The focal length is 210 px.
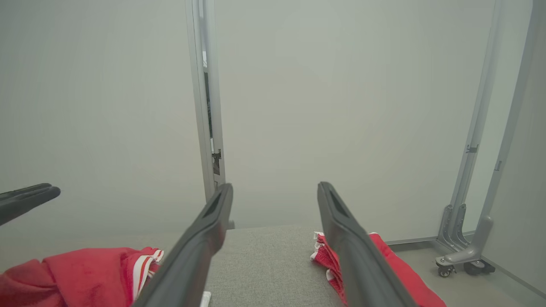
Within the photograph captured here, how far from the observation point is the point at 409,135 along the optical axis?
77.8 centimetres

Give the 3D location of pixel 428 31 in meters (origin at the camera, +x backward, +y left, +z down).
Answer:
(-0.706, -0.544, -0.422)

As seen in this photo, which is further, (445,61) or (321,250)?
(445,61)

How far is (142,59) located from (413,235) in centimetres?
119.5

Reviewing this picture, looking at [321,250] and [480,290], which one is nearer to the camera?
[321,250]

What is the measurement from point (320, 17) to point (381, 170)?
575 millimetres

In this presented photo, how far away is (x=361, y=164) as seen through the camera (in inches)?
30.57

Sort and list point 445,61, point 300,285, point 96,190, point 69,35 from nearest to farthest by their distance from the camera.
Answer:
point 300,285 → point 69,35 → point 96,190 → point 445,61

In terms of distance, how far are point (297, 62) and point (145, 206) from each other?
0.673 metres

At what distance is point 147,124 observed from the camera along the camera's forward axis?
2.071ft

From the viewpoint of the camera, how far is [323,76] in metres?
0.688

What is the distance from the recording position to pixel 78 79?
0.570 metres

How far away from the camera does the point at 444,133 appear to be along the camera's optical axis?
79.9 cm

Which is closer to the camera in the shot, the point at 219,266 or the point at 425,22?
the point at 219,266

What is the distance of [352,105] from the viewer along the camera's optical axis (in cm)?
72.3

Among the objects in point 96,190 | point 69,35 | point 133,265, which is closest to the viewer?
point 133,265

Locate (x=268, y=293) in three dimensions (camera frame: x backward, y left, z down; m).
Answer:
(-0.295, 0.005, 0.198)

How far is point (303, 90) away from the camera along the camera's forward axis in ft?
2.256

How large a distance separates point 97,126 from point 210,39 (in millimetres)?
419

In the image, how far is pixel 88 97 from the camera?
585 millimetres

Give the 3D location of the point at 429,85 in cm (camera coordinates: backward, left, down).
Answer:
(-74.8, -57.2, -24.6)

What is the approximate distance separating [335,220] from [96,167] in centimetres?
78.1

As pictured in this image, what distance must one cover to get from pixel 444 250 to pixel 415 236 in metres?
0.124
